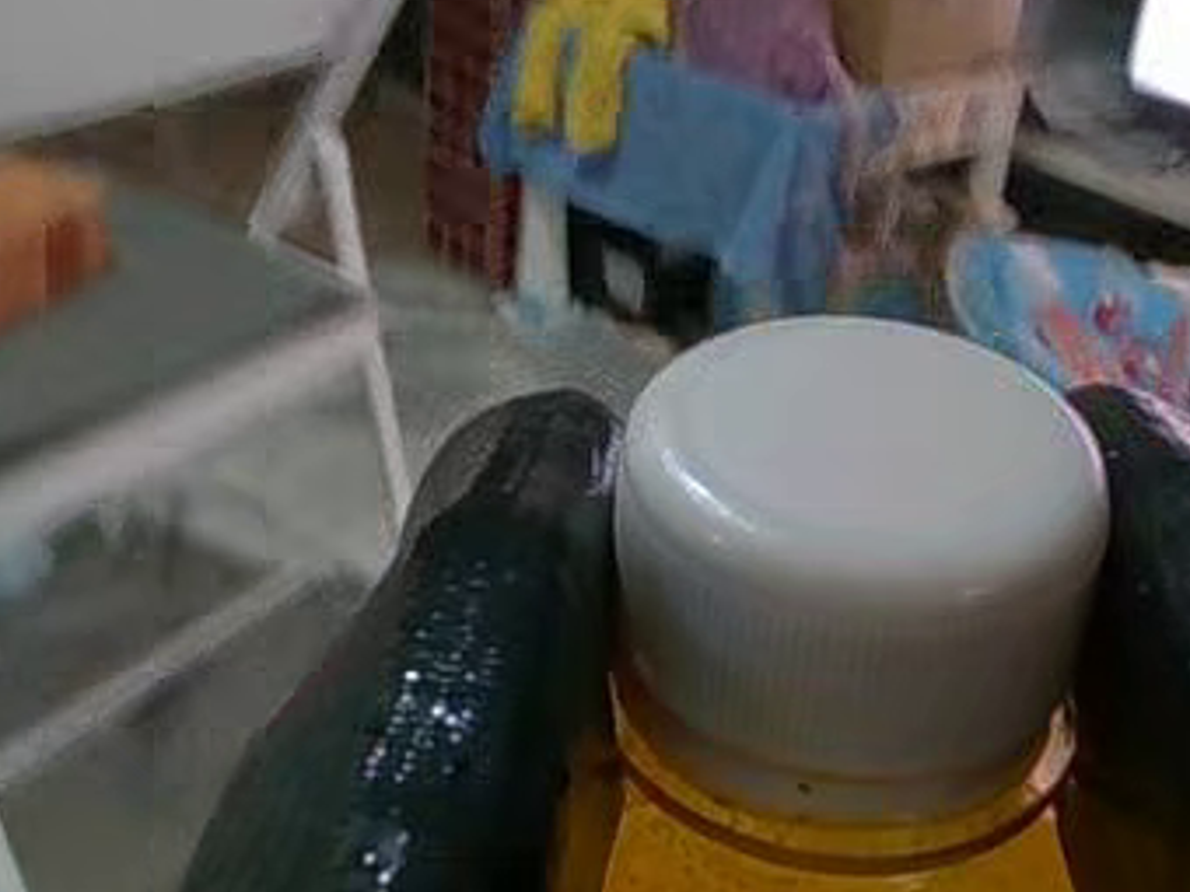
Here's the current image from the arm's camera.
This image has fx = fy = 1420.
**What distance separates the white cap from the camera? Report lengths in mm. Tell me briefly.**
Roughly 75 mm.

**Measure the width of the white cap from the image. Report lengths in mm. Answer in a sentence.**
I'd estimate 26 mm.

